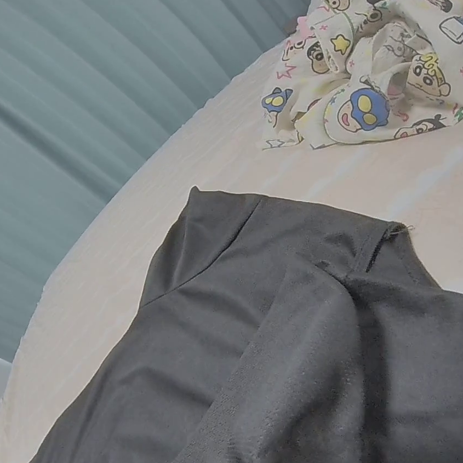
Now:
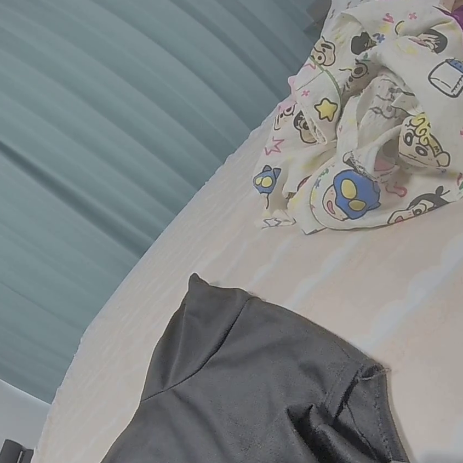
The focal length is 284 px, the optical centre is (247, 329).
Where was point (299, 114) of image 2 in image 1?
[314, 46]
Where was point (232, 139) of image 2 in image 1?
[211, 86]
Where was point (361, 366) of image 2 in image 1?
[388, 226]
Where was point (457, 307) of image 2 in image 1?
[459, 189]
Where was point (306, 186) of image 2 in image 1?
[317, 105]
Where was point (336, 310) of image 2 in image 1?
[352, 198]
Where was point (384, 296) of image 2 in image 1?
[396, 186]
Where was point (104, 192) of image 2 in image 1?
[74, 134]
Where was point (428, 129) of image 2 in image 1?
[435, 64]
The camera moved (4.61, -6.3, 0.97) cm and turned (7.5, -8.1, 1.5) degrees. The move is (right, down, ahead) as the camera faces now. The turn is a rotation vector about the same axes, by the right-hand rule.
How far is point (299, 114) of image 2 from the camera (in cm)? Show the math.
Match in image 1: (314, 46)
Lens distortion: too large to triangulate
Depth by eye ≈ 24.1 cm
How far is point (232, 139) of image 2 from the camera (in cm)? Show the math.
Match in image 1: (211, 86)
Lens distortion: too large to triangulate
Depth by eye ≈ 131.1 cm
